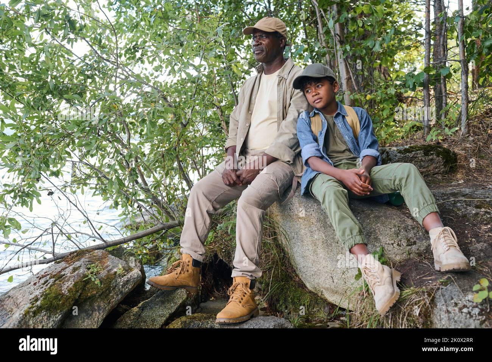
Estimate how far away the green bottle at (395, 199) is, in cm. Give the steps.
Endpoints: (388, 200), (404, 200)
True span ≈ 11.9 cm
Span in the image = 404 − 388 = 16 px
Focal length ≈ 400 px
Depth = focal length × true span ÷ span in the image = 400 × 11.9 ÷ 16 = 297.5 cm
